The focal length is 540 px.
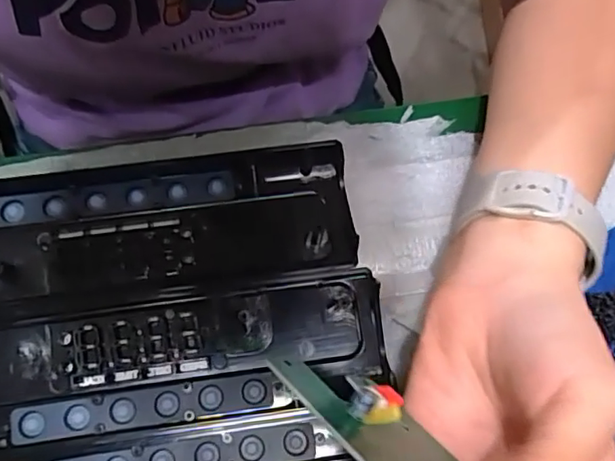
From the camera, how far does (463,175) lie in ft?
1.021

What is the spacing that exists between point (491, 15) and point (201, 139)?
112.9 centimetres

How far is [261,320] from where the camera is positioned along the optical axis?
0.285 metres

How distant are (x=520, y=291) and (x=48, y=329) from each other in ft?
0.742

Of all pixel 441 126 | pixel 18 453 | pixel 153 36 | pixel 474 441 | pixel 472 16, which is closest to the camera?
pixel 474 441

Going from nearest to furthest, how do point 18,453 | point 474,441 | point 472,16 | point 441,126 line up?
point 474,441 < point 18,453 < point 441,126 < point 472,16

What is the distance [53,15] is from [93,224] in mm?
102

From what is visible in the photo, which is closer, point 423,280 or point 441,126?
point 423,280

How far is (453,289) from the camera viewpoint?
209mm

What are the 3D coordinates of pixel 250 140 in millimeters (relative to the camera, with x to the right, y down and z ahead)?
(-33, -52, 320)

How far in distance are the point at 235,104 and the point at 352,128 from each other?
12.6 centimetres

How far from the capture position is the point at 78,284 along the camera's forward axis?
0.282 m

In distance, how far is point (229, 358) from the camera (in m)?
0.279

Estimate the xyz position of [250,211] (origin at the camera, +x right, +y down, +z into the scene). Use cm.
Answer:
(-3.1, -1.0, 29.8)

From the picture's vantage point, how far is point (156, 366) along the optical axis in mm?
274

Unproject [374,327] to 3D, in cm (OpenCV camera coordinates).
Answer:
(3.5, 5.0, 28.1)

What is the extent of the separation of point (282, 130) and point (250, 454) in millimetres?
179

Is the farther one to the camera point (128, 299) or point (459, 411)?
point (128, 299)

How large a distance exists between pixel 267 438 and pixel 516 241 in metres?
0.151

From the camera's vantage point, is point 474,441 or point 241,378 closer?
point 474,441

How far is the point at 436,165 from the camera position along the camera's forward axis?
314 mm

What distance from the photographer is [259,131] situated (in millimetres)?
322

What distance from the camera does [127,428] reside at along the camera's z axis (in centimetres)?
26.3
